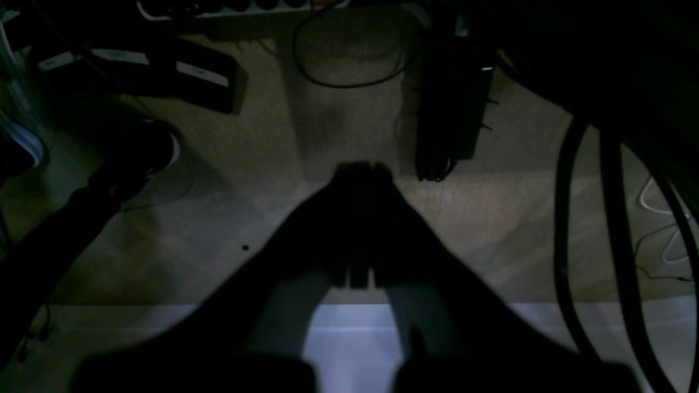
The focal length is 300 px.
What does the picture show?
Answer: A dim view of a brownish surface with dark cables and black objects scattered around it, and a dark gripper-like shape at the bottom centre.
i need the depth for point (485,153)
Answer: 0.723 m
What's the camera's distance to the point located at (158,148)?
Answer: 0.671 m
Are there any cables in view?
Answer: Yes, several.
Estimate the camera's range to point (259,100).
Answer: 0.643 m
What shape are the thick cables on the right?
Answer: They are long and thin, hanging in curves.
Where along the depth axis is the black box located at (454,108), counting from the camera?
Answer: 0.591 m
